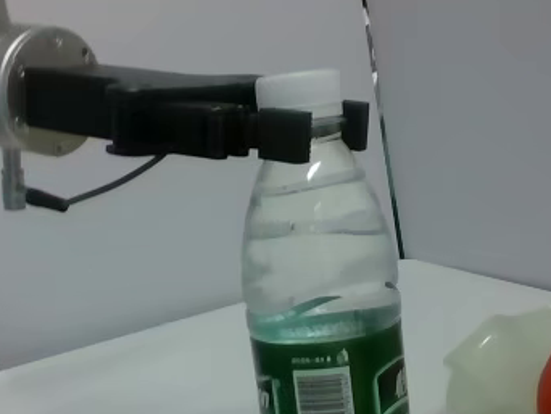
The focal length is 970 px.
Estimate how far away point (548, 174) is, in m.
0.744
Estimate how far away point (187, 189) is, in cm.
89.0
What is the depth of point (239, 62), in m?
0.882
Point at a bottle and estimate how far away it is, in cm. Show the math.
Pixel: (318, 256)
Edges: (248, 316), (399, 302)
Size in the image = √((399 - 248)² + (316 - 302)²) = 152 px
Actual size ≈ 6.0 cm
Distance = focal length · actual size / size in the image = 970 · 6.0 / 152 = 38.3 cm
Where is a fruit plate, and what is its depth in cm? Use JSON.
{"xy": [497, 364], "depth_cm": 52.0}
